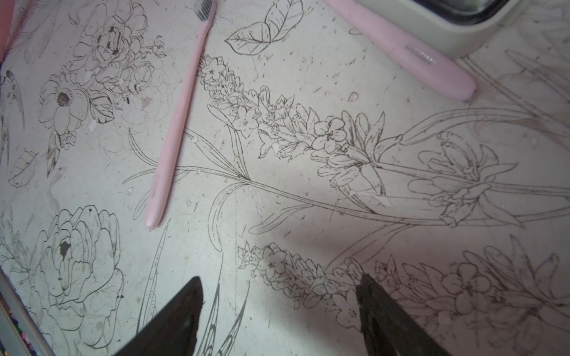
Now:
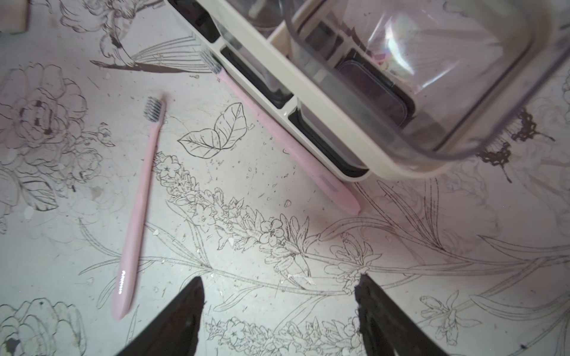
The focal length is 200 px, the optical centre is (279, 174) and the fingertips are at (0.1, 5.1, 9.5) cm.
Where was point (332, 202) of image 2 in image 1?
[424, 87]
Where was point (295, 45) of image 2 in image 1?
out of view
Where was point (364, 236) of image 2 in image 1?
[480, 136]
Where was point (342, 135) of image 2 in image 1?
out of view
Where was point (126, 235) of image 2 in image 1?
[164, 144]
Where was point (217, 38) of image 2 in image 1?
out of view
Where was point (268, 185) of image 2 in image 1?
[327, 76]
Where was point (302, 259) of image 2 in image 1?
[373, 171]
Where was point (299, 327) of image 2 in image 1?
[365, 268]
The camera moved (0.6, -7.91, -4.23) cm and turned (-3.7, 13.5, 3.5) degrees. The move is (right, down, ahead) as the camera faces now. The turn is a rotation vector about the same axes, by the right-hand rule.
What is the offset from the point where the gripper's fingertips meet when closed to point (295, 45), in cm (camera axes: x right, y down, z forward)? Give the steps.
Match in image 1: out of view, so can't triangulate
Depth ≈ 7.9 cm
Right of the camera ≈ 0.6 cm
Down from the camera ≈ -4.8 cm
Offset = (right, down, depth) - fingertips = (0.6, -4.8, 7.9) - (0.1, 5.1, 9.5) = (0.5, -9.9, -1.6) cm
Between the fingers? no
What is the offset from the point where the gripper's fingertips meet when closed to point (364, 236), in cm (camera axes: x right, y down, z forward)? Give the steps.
Match in image 1: (480, 136)
Lens distortion: small
Without the rotation = (480, 136) rotated by (3.7, -13.5, -3.5) degrees = (402, 121)
Disparity in y = 121 - 236 = -115 px
Pixels from centre = 121 - 174 = -53 px
Depth = (focal length × move down - pixels from centre × move ahead) / disparity = (200 × (-7.91) - (-53) × (-4.23)) / (-115) = (-1582 - 224.19) / (-115) = -1806.19 / (-115) = 15.7 cm
Right of the camera ≈ 6.6 cm
Down from the camera ≈ 4.5 cm
Offset = (right, down, depth) - fingertips = (6.6, 4.5, 15.7) - (0.1, 5.1, 9.5) = (6.5, -0.6, 6.2) cm
Between the fingers? no
